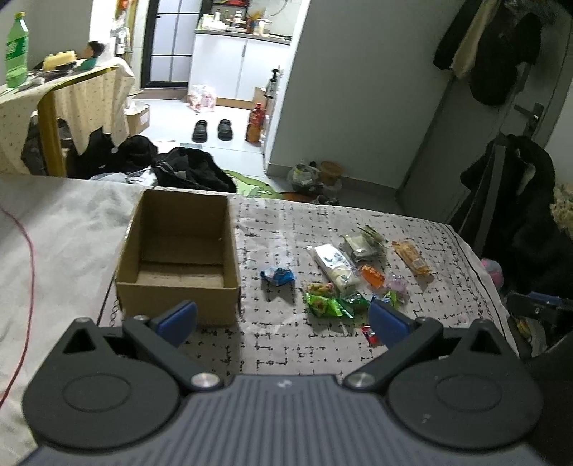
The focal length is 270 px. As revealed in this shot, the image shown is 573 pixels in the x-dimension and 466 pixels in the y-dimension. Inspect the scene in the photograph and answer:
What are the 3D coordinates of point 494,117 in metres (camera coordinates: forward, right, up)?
(0.883, 1.015, 0.587)

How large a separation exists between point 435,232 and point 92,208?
2.826ft

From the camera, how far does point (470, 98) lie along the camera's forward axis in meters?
1.03

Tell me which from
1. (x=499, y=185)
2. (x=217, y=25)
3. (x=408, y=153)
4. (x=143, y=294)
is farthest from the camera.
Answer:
(x=217, y=25)

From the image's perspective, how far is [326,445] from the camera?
1.54 inches

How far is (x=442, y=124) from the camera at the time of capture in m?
1.29

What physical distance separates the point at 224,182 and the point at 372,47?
105.8 centimetres

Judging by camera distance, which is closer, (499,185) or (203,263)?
(203,263)

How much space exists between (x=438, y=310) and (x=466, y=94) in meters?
1.31

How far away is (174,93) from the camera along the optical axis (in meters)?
2.40

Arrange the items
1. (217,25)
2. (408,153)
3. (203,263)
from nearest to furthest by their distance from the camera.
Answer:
1. (203,263)
2. (408,153)
3. (217,25)

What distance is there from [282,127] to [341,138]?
35.0 cm

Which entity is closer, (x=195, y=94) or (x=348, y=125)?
(x=348, y=125)

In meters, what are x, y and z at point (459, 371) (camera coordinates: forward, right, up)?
(0.054, 0.047, -0.036)

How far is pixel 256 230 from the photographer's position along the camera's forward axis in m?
0.54

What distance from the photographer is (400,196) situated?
5.605ft

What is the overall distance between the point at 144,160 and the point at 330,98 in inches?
41.77

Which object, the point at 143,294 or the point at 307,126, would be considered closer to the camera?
the point at 143,294

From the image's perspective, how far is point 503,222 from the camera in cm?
52.8

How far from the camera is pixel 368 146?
58.92 inches

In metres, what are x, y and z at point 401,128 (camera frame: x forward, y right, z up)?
(1.414, 0.711, 0.671)

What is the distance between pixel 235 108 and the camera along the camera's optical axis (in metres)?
2.31

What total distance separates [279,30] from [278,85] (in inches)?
56.24
